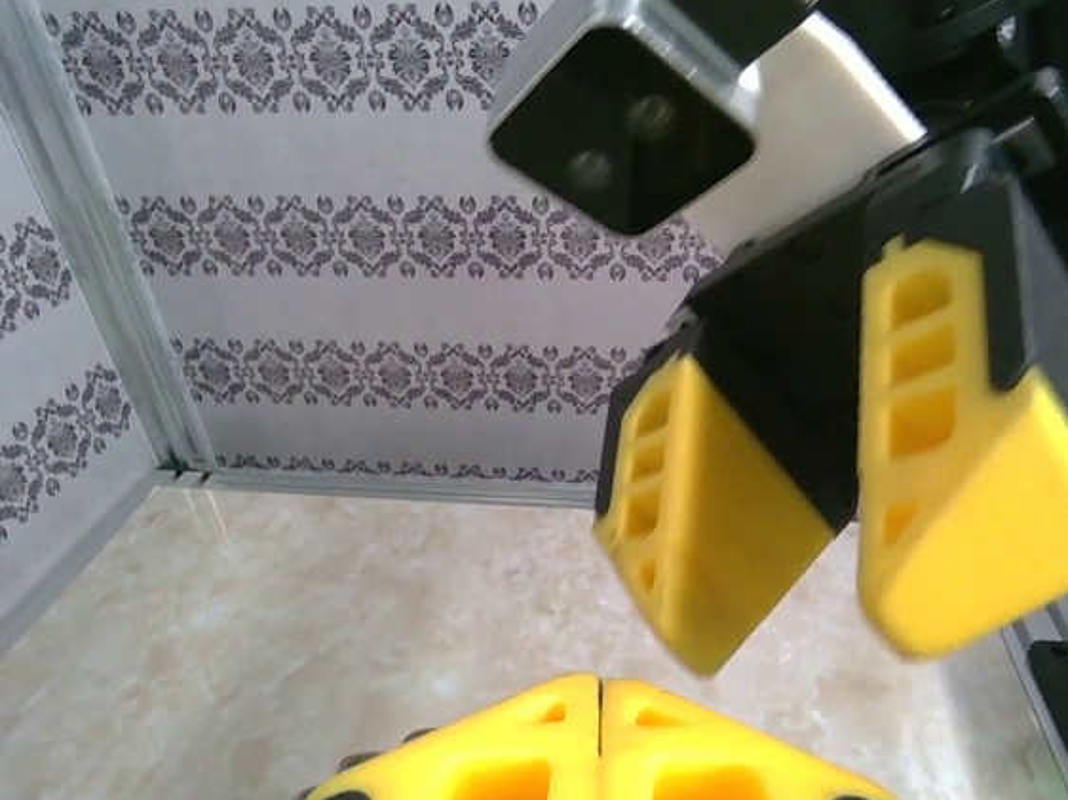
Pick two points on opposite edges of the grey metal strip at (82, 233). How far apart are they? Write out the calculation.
Real span ≈ 5.1 cm
Opposite edges: (61, 242), (121, 219)
Apparent span = √((121 − 61)² + (242 − 219)²) = 64 px
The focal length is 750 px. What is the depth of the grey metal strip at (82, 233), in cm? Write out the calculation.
Depth = focal length × real span ÷ apparent span = 750 × 5.1 ÷ 64 = 59.8 cm
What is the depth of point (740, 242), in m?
0.17
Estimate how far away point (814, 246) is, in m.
0.15
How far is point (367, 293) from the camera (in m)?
0.65
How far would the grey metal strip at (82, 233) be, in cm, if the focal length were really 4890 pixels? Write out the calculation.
Depth = focal length × real span ÷ apparent span = 4890 × 5.1 ÷ 64 = 389.7 cm
